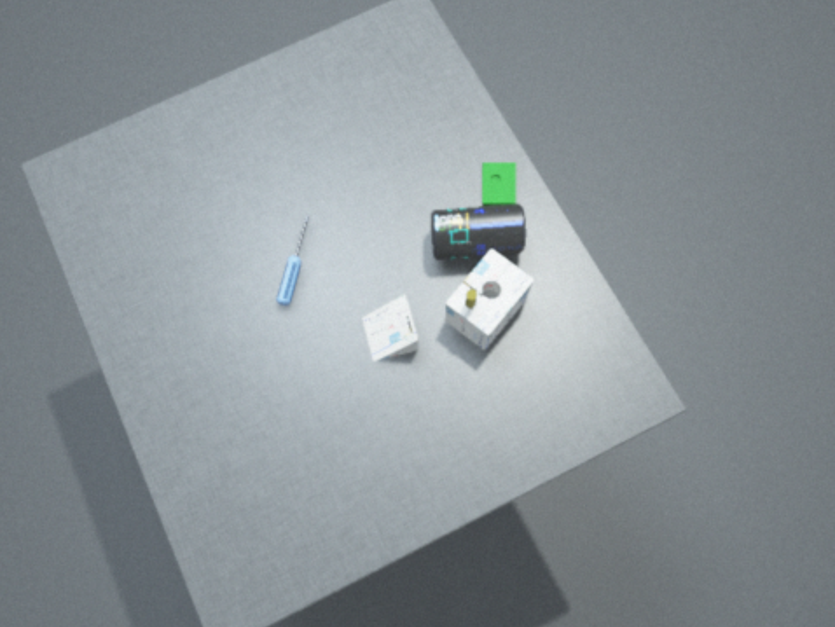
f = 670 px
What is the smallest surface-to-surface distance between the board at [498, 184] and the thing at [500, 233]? 2.4 centimetres
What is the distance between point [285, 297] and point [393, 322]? 15.2 centimetres
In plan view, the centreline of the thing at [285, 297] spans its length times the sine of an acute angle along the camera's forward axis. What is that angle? 78 deg
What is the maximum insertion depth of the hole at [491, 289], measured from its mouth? 3.3 centimetres
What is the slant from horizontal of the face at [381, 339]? 36 deg
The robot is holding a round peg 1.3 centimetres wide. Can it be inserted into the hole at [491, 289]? yes
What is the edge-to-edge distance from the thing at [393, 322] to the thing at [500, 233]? 7.0 centimetres
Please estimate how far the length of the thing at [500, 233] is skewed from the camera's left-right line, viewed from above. 4 deg
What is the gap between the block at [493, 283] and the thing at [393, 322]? 4.5 centimetres
